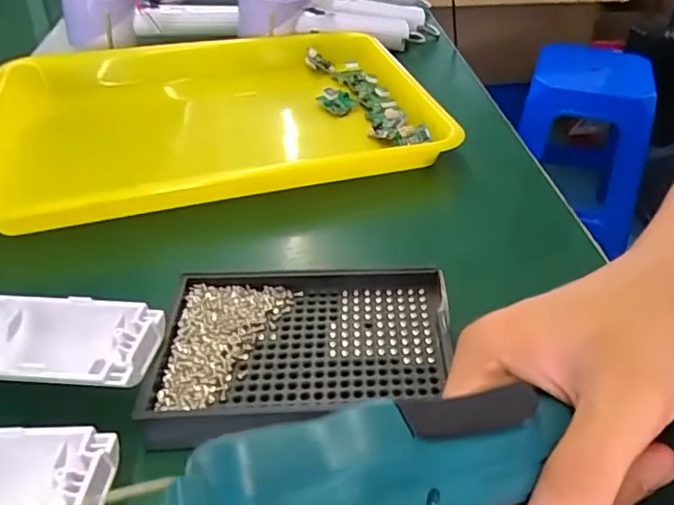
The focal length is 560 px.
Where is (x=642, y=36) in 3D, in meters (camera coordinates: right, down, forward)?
(0.766, -0.545, 1.326)

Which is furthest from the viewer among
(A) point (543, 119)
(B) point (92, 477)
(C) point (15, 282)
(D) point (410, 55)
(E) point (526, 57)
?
(E) point (526, 57)

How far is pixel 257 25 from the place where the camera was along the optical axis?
609mm

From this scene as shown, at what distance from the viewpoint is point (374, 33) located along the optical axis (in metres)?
0.594

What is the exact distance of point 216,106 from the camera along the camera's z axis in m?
0.566

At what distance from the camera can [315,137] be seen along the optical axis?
455 mm

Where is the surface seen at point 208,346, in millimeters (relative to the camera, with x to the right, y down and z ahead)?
(-60, 45, 277)

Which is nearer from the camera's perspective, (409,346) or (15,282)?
(409,346)

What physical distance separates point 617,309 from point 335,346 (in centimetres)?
13.6

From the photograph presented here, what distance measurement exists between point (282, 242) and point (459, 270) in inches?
6.01

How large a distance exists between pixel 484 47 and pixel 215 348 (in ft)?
4.552

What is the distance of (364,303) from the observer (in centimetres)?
30.1

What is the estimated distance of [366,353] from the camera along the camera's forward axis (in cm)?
27.4

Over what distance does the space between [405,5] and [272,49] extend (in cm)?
19.3

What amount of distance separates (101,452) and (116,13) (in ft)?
1.491

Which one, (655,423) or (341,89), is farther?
(341,89)

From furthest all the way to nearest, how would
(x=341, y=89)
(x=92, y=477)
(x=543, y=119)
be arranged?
1. (x=543, y=119)
2. (x=341, y=89)
3. (x=92, y=477)

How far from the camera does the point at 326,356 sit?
0.274 m

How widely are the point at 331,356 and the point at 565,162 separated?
1.627 m

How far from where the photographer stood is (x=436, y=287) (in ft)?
1.013

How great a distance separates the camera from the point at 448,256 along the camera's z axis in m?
0.460

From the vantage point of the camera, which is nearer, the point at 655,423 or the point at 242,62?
the point at 655,423

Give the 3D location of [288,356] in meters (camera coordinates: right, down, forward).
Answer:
(-0.023, 0.050, 0.275)
